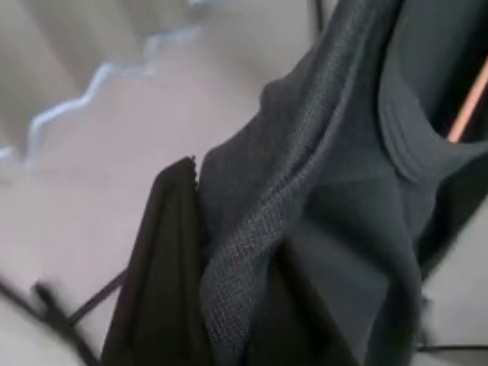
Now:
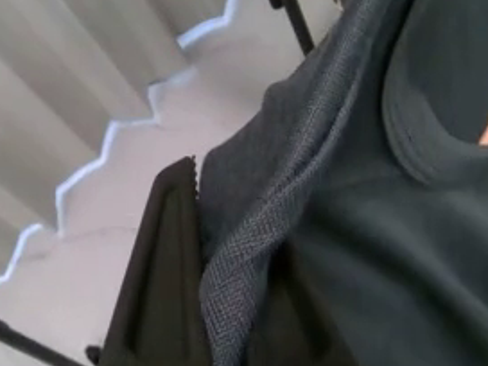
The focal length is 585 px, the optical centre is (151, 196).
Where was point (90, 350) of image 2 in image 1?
[38, 287]
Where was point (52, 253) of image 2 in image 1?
[17, 182]
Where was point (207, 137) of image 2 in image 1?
[196, 101]
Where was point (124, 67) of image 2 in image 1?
[129, 11]
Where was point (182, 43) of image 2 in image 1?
[191, 0]
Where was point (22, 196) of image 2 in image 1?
out of view
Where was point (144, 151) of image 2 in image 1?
[130, 99]
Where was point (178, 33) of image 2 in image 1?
out of view
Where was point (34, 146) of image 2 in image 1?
[21, 71]
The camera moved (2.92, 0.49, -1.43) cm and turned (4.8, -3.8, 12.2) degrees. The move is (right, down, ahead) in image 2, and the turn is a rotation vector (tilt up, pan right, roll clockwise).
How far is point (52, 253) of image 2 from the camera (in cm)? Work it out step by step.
In image 1: (17, 182)
Lens distortion: small
With the camera's turn undone = (17, 182) rotated by (-4.8, 3.8, -12.2) degrees = (62, 255)
Parallax in x = 62 - 52 = 10 px
Pixels from centre = 62 - 151 = -89 px
Depth = (focal length * move right - pixels from centre * move ahead) / parallax = (585 * 2.92 - (-89) * (-1.43)) / 10 = (1708.2 - 127.27) / 10 = 1580.93 / 10 = 158.1 cm
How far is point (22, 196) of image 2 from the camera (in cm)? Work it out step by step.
In image 1: out of view, so can't triangulate
Depth by eye ≈ 152.4 cm
